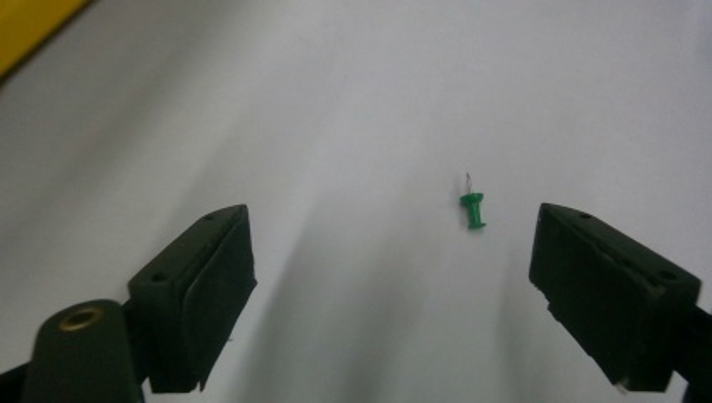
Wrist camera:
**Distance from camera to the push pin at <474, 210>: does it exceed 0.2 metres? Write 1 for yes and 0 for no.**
0

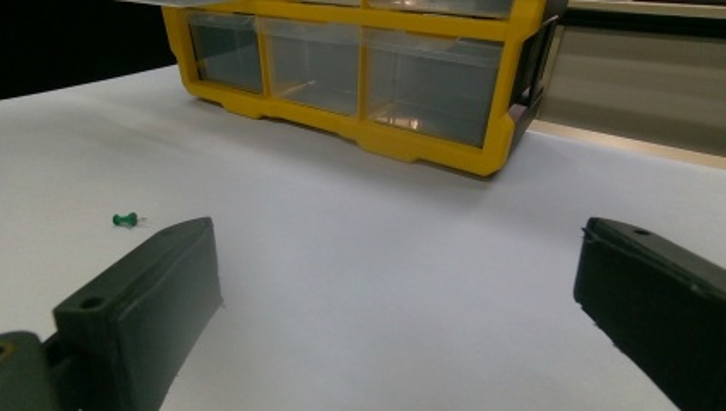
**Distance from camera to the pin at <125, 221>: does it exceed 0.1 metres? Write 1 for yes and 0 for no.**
1

